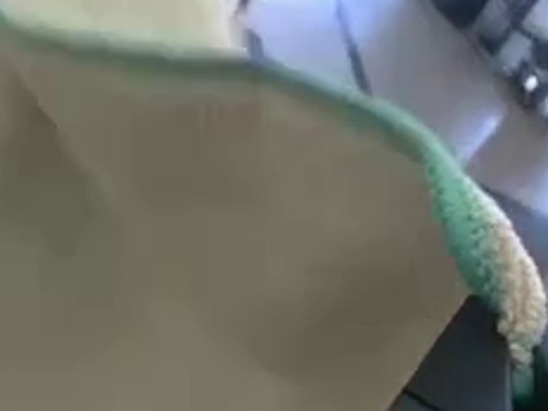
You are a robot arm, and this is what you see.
Based on this photo, what's the distance between the spot at <513, 36> and the spot at <297, 203>? Report lengths in cm. Format: JSON

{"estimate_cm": 439}

I want to know how far the spot at <518, 41> is from the camera. Report lengths in cm. Format: JSON

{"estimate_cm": 418}

In this picture, how far from the camera is the spot at <193, 333>? Report lengths in cm. Format: JSON

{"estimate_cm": 15}

Determine whether the spot at <354, 176> is positioned at a distance of less than 6cm from the camera. Format: JSON

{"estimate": false}

nearer the camera? the spot at <297, 203> or the spot at <513, 36>
Format: JSON

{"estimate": "spot at <297, 203>"}

I'd like to know the distance between the spot at <354, 176> and the spot at <193, 333>. Report lengths in cm. Format: JSON

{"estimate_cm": 5}

How far is the spot at <347, 224> away from the spot at <518, 41>? Report lengths in cm. Format: JSON

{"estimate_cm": 438}

Say the depth of the spot at <347, 224>. Report lengths in cm. Format: JSON

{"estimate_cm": 12}

